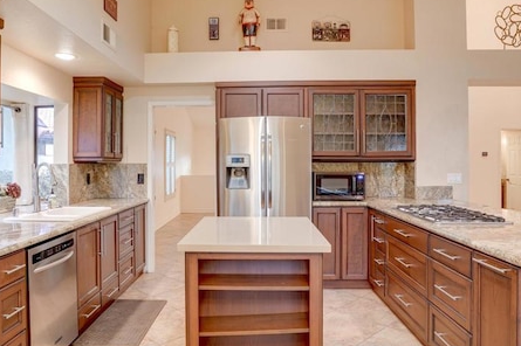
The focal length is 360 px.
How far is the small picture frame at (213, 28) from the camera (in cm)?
428.5
